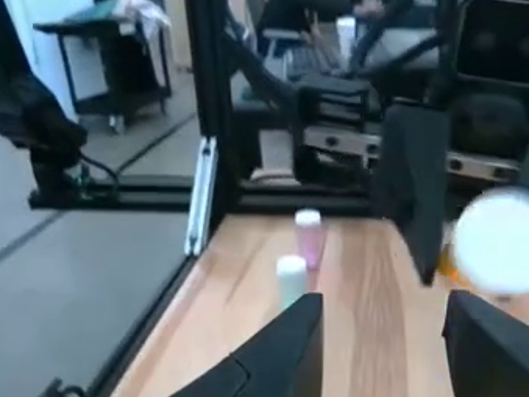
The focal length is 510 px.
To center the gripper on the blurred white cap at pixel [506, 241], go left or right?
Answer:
Right.
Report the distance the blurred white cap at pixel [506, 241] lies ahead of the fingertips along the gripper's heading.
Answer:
1.0 inches.
